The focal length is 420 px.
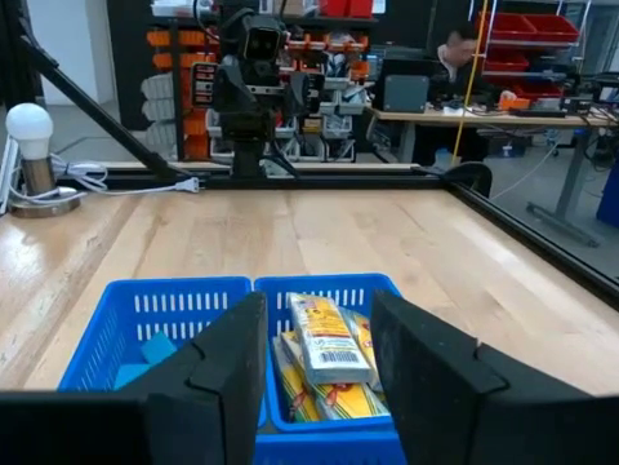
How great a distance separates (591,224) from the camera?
10.462 ft

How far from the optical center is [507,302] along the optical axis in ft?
1.457

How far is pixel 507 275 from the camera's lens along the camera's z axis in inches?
19.80

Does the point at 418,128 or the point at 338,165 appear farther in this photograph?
the point at 418,128

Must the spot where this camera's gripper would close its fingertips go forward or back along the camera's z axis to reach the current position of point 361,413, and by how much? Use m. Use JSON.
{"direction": "forward", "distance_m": 0.136}

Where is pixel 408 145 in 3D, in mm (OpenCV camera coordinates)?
(621, -556, 2714)

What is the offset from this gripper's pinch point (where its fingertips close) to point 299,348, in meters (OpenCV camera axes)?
(-0.009, 0.062, 0.183)

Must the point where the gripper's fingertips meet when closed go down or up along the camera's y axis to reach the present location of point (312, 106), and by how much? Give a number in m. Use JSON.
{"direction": "up", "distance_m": 0.205}

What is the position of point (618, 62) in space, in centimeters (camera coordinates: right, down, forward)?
(348.1, -192.2, 497.2)

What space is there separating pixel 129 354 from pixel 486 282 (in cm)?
38.1

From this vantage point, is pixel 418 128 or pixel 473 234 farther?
pixel 418 128

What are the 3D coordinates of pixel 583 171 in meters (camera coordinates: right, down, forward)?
(1.904, -0.428, 3.044)

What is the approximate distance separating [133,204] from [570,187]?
3222 mm

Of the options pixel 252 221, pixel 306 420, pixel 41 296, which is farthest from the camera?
pixel 252 221

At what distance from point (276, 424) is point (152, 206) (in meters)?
0.525

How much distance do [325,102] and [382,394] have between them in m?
2.260

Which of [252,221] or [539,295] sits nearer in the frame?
[539,295]

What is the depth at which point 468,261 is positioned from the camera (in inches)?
20.89

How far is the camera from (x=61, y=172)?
2.106ft

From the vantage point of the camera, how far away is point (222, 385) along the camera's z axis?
0.193ft

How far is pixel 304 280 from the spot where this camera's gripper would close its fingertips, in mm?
239

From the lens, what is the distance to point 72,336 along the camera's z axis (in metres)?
0.344

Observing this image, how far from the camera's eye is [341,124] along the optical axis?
7.997 feet

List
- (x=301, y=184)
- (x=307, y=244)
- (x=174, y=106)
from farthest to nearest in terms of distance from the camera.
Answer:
1. (x=174, y=106)
2. (x=301, y=184)
3. (x=307, y=244)

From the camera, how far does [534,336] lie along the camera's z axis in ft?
1.285

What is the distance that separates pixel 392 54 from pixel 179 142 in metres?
1.492

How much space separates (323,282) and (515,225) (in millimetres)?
386
